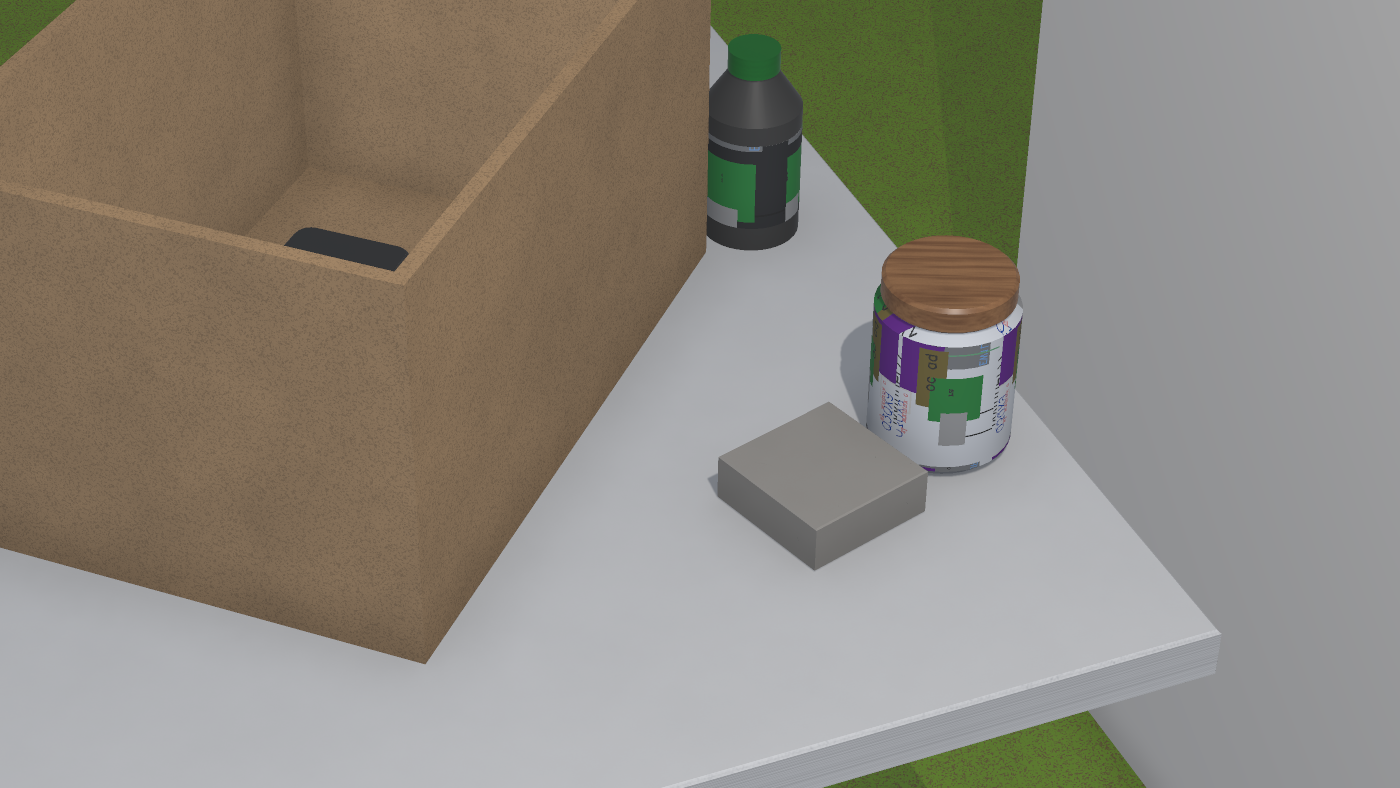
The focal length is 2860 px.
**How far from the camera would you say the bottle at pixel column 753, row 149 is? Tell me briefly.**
Approximately 162 cm.

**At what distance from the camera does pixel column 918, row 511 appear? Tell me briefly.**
146 cm or so.

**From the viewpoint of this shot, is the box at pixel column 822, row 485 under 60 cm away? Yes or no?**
No.

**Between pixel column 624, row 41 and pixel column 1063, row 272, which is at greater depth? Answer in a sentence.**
Pixel column 1063, row 272 is farther.

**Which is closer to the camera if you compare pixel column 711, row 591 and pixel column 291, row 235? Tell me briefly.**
Going with pixel column 711, row 591.

